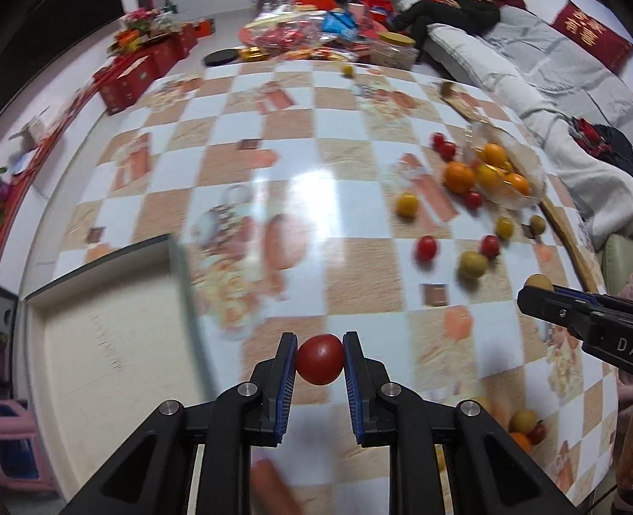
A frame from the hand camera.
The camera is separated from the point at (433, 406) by 7.0 cm.
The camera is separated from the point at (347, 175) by 25.3 cm.
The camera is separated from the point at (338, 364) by 11.0 cm.
